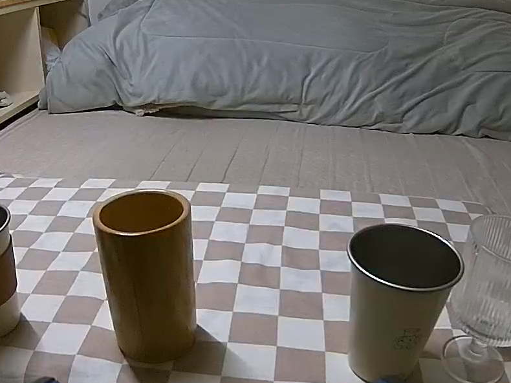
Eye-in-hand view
If the camera were pointing due south, would the cream metal cup at 400,308 be east or west of the bamboo cup at 147,275?
A) west
B) east

A)

If the arm adds an item to the left end of the row formed by the cream metal cup at 400,308 and the bamboo cup at 147,275, which one does it go next to, the bamboo cup at 147,275 or the cream metal cup at 400,308?
A) the cream metal cup
B) the bamboo cup

B)

